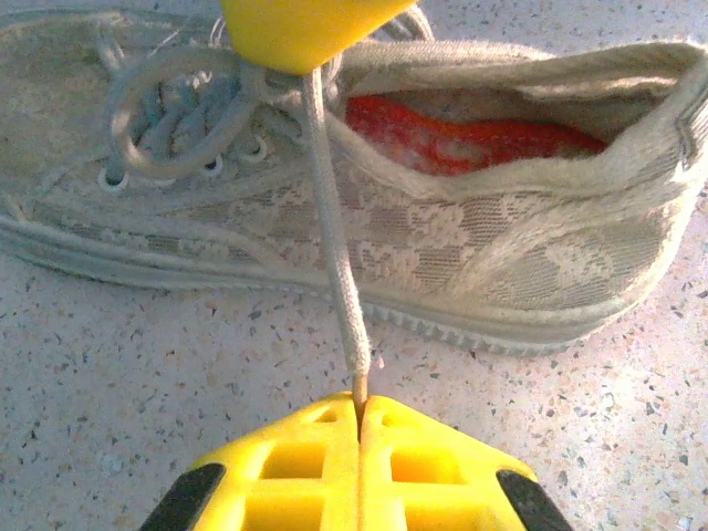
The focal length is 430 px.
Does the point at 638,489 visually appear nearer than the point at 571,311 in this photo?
No

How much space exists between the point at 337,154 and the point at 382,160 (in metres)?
0.011

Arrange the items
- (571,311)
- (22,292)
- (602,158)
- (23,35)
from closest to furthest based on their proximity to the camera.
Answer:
1. (602,158)
2. (571,311)
3. (23,35)
4. (22,292)

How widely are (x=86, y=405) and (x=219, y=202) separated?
0.329 ft

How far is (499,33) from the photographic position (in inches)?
7.10

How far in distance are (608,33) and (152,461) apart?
0.802 ft

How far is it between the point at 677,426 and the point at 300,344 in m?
0.131

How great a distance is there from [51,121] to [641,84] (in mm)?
171

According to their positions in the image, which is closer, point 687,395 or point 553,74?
point 553,74

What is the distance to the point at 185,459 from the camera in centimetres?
15.1

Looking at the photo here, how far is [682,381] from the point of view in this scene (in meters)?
0.145

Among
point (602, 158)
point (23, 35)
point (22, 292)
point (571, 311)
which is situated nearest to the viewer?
point (602, 158)

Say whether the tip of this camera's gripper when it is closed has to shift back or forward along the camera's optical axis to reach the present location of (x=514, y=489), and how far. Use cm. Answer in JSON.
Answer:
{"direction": "back", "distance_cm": 3.4}

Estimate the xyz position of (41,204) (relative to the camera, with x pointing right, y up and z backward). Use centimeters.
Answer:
(-9.1, 1.8, -12.5)

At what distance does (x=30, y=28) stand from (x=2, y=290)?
0.325 feet

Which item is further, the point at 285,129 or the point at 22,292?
the point at 22,292

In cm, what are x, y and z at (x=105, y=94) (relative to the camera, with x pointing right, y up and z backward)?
(-8.6, 5.9, -14.7)

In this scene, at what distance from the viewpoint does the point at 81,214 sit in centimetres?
12.3

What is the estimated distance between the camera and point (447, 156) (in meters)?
0.128

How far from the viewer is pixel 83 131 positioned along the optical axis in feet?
0.471

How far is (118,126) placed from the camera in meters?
0.120

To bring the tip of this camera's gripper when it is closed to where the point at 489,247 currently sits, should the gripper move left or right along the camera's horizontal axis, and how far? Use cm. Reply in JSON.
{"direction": "right", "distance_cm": 3.1}

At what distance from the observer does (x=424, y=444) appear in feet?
0.232

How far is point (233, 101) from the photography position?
104 millimetres

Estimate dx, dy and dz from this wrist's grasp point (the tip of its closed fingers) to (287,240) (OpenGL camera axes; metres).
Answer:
(-0.019, 0.041, -0.021)

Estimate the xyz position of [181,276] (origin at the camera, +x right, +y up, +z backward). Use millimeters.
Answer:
(-51, -3, -128)

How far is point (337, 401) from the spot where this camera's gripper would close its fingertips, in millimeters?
11
